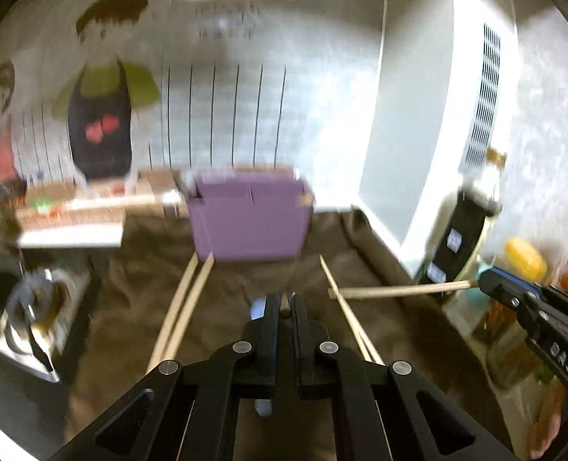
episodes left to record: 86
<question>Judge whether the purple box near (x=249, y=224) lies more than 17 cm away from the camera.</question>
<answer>Yes.</answer>
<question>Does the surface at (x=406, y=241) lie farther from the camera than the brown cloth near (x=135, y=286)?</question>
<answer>Yes.</answer>
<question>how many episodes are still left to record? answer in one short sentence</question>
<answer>there are 86 episodes left to record.</answer>
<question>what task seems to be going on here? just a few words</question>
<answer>picking up wooden sticks</answer>
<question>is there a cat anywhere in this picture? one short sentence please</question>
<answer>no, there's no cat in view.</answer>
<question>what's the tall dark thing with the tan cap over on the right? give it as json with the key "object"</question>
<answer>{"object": "bottle"}</answer>
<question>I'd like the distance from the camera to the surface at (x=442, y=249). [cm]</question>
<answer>Looks like 29.8 cm.</answer>
